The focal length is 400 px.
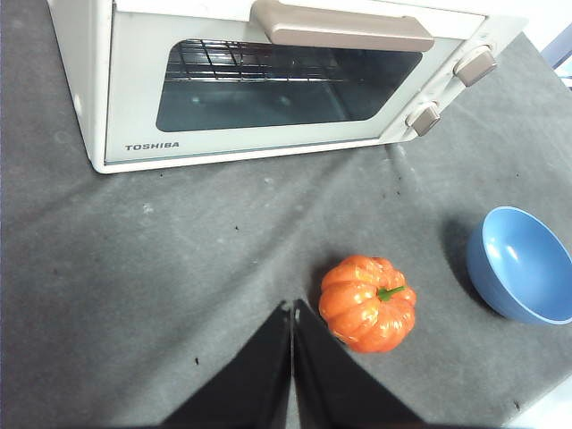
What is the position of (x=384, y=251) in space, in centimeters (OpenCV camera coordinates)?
(9.9, 3.9, 43.6)

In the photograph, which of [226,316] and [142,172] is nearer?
[226,316]

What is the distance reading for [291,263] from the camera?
382 millimetres

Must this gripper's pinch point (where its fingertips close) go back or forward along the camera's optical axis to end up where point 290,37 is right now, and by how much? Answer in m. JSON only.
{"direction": "forward", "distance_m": 0.112}

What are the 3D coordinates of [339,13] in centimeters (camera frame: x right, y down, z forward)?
(2.9, -12.7, 25.7)

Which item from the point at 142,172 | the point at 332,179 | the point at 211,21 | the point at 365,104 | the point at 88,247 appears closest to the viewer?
the point at 211,21

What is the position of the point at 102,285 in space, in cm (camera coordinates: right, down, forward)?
(-14.3, 5.3, 30.5)

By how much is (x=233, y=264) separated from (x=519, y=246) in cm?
35.9

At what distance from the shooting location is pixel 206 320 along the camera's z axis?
1.063ft

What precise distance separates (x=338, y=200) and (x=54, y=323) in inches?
11.19

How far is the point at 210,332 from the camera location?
1.052 ft

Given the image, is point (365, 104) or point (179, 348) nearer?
point (179, 348)

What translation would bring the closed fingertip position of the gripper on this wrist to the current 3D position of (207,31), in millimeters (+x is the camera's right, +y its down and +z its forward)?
(-51, -138, 118)

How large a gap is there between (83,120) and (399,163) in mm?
361

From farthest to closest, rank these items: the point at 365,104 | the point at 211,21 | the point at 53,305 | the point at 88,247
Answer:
the point at 365,104 → the point at 88,247 → the point at 53,305 → the point at 211,21

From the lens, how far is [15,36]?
382 mm

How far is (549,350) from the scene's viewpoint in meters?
0.461

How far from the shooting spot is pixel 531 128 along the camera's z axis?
70.7 cm

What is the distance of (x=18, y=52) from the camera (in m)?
0.375

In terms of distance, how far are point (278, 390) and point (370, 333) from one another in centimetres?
25.5

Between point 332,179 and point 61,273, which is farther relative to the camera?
point 332,179

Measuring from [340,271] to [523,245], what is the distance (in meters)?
0.281

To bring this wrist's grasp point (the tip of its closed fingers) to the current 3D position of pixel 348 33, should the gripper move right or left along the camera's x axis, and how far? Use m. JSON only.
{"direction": "right", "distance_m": 0.033}

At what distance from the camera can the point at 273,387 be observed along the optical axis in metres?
0.086

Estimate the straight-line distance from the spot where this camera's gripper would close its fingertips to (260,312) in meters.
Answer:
0.231

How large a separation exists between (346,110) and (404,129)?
0.340ft

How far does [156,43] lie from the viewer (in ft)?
0.773
